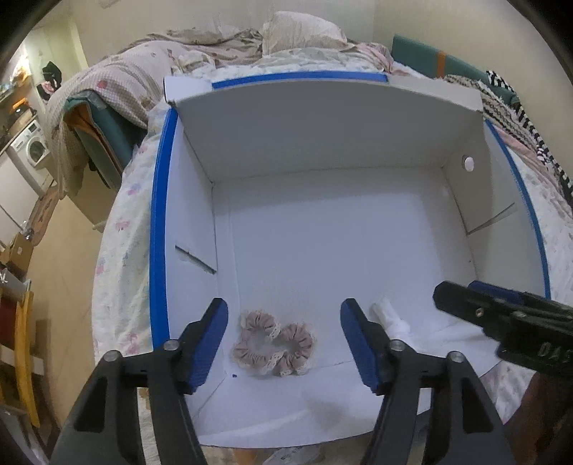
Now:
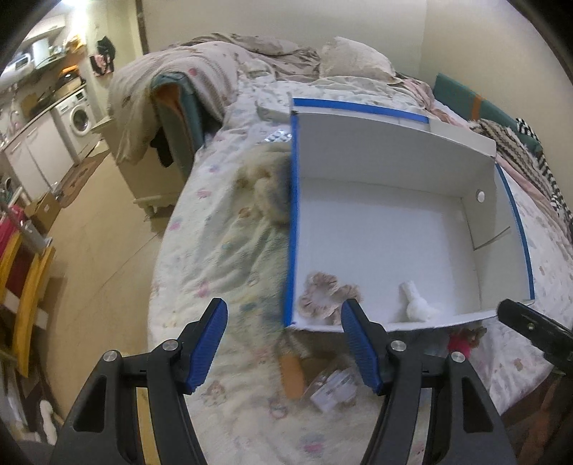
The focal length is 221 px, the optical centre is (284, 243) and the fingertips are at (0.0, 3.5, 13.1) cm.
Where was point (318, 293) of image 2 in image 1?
[255, 340]
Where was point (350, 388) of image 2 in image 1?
[311, 450]
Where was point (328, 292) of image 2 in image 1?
[266, 338]
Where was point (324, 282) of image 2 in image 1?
[259, 327]
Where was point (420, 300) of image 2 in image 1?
[401, 324]
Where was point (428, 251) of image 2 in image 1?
[406, 250]
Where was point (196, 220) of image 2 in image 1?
[115, 260]
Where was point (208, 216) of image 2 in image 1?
[125, 253]
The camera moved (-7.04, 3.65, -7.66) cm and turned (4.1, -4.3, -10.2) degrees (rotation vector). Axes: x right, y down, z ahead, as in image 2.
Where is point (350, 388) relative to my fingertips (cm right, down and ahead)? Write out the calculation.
Match in image 1: (311, 450)
Lens distortion: too large to triangulate
Estimated depth ≈ 18.5 cm
Right of the camera ≈ 6.8 cm
Down from the camera ≈ 15.0 cm
From the fingertips = (right, down, depth) − fingertips = (6.8, 15.0, 18.5) − (0.0, 3.5, 13.1) = (6.8, 11.5, 5.4) cm
Between the fingers? no
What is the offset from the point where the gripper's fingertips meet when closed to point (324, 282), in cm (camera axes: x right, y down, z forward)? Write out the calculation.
Match in image 1: (259, 327)
Lens distortion: small
Corrected for the turn = (259, 327) rotated by (-4.1, 4.3, 10.2) degrees = (259, 340)
Shift in x = 259 − 324 = -65 px
Pixels from centre = 259 − 284 = -25 px
Depth = (focal length × move right − pixels from centre × move ahead) ÷ shift = (221 × (-7.04) − (-25) × (-7.66)) ÷ (-65) = (-1555.84 − 191.5) ÷ (-65) = -1747.34 ÷ (-65) = 26.9 cm
Right of the camera ≈ 5.1 cm
Down from the camera ≈ 4.9 cm
From the fingertips = (right, down, depth) − fingertips = (5.1, 4.9, 26.9) − (0.0, 3.5, 13.1) = (5.1, 1.4, 13.8) cm
Between the fingers? no
